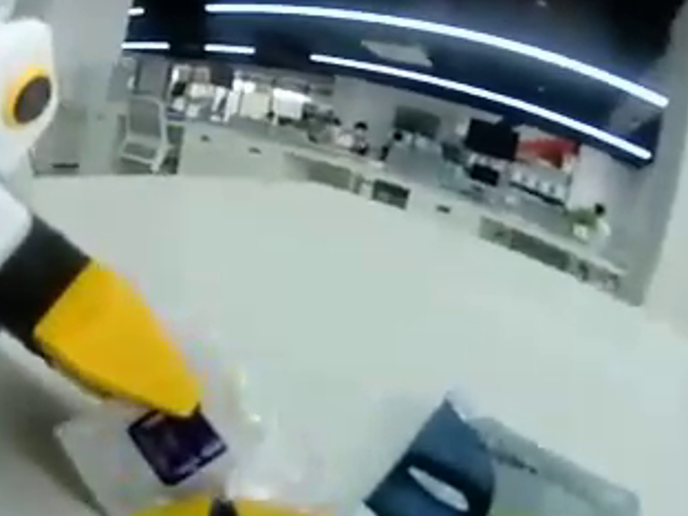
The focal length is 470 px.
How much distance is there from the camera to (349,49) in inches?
208.19

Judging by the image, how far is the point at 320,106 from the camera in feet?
17.608

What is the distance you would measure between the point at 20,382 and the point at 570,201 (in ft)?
20.093

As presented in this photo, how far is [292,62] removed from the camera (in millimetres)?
5282

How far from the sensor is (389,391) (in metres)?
0.224

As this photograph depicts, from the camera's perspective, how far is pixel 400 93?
5.313m

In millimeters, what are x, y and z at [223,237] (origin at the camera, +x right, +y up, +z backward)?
(-109, 20, -412)

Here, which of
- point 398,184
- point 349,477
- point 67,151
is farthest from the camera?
point 67,151

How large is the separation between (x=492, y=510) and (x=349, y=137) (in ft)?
17.813

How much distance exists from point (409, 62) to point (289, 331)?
5.670 m

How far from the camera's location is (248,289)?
0.983ft

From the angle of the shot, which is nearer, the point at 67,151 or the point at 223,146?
the point at 223,146

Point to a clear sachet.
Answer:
(144,444)

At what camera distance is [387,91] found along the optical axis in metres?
5.288

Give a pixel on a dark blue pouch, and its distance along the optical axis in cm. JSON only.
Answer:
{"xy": [422, 492], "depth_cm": 14.6}

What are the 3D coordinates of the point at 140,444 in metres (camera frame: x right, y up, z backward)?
(-0.052, -0.050, -0.107)

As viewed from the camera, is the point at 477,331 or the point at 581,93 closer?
the point at 477,331

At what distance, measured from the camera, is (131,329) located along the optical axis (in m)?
0.111

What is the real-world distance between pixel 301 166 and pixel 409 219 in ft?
6.935
